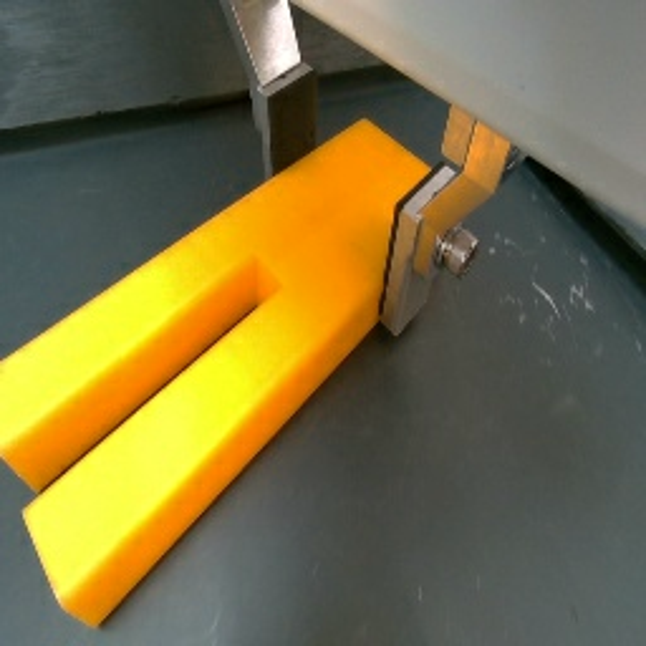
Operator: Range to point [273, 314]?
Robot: 110 millimetres
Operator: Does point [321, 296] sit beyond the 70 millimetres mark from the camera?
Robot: Yep
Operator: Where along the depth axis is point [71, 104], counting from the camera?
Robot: 172 millimetres
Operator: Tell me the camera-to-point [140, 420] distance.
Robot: 93 millimetres
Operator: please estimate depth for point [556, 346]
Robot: 144 millimetres
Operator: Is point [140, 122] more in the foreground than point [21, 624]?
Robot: Nope
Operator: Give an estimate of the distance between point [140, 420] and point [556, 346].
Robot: 141 millimetres
